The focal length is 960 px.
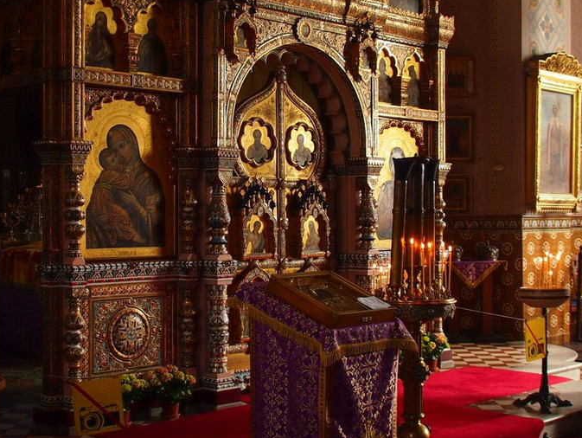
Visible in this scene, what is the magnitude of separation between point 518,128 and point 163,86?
5.39 m

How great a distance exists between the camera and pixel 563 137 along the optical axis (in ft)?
39.1

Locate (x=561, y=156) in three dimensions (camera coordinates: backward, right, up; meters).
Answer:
(-11.92, 3.35, 0.78)

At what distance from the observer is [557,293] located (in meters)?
7.41

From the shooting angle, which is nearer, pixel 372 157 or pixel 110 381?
pixel 110 381

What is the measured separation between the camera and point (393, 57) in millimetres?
9666

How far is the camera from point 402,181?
5.57m

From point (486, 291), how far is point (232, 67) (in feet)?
17.0

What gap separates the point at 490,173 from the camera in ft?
38.2

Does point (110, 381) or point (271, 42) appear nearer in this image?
point (110, 381)

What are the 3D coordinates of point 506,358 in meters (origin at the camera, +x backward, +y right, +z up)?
(-10.20, 2.25, -1.45)

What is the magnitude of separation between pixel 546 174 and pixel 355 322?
745 cm

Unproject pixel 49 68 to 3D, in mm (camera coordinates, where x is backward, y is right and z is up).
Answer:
(-6854, -1750, 1088)

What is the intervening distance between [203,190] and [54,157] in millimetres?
1375

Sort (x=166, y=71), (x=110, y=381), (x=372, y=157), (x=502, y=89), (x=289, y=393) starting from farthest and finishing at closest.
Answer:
(x=502, y=89), (x=372, y=157), (x=166, y=71), (x=110, y=381), (x=289, y=393)

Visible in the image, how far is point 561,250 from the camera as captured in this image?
11991 millimetres

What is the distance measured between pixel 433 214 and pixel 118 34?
123 inches

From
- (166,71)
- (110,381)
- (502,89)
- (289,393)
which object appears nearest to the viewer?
(289,393)

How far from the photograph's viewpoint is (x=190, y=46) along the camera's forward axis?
25.5ft

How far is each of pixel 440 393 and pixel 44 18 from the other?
14.3ft

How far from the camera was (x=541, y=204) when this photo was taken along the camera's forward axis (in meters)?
11.5

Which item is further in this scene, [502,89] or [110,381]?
[502,89]

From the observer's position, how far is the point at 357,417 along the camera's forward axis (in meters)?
4.85
